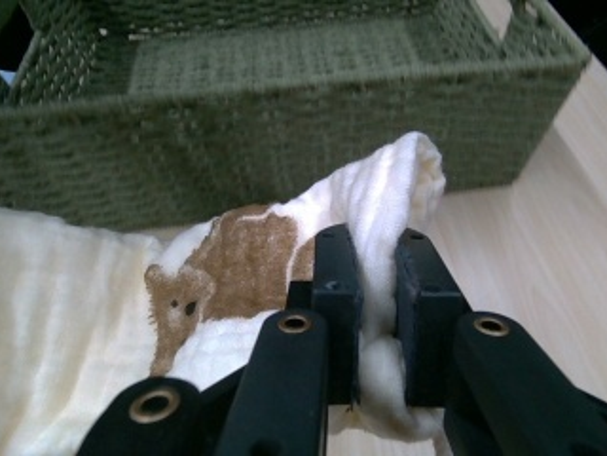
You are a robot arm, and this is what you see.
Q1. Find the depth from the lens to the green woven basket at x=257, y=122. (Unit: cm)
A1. about 24.5 centimeters

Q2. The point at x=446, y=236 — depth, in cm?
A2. about 30.4 centimeters

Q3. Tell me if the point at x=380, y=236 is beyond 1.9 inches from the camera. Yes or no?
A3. yes

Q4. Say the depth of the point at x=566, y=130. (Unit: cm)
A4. about 35.9 centimeters

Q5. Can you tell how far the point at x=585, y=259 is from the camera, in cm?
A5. about 28.7 centimeters

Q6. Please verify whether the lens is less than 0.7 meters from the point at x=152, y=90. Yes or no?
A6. yes

